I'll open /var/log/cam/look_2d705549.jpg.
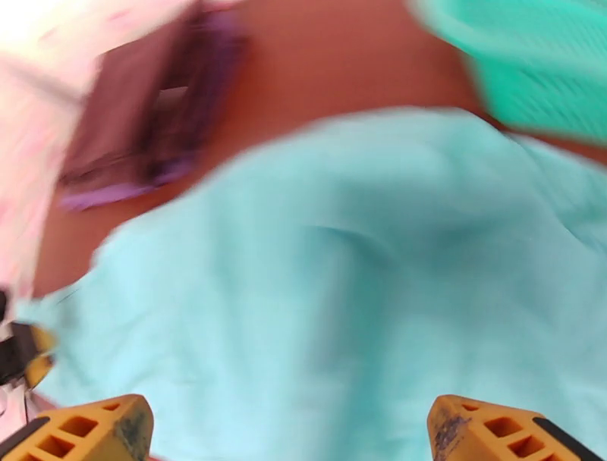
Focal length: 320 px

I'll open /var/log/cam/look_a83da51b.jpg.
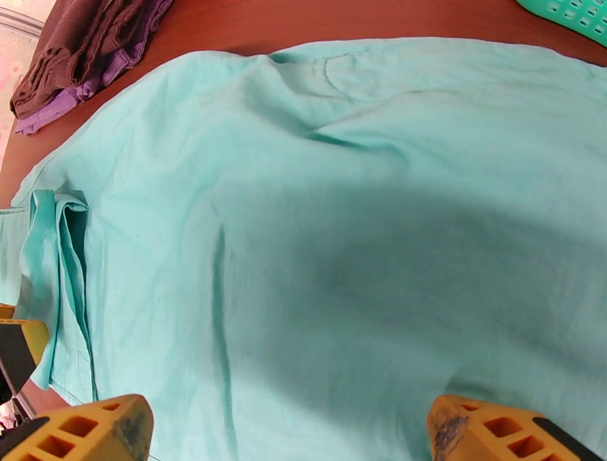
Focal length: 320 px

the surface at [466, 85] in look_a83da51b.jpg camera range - 10 cm.
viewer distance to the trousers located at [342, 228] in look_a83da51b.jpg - 12 cm.
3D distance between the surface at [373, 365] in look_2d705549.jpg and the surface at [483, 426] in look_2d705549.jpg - 12 cm.
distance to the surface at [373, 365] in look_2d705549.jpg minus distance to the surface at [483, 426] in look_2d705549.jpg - 11 cm.
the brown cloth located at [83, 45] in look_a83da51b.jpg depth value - 15 cm.
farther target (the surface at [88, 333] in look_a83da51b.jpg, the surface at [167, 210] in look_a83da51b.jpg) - The surface at [88, 333] in look_a83da51b.jpg.
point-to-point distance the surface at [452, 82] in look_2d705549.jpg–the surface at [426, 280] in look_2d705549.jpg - 15 cm.
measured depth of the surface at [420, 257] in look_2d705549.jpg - 18 cm.
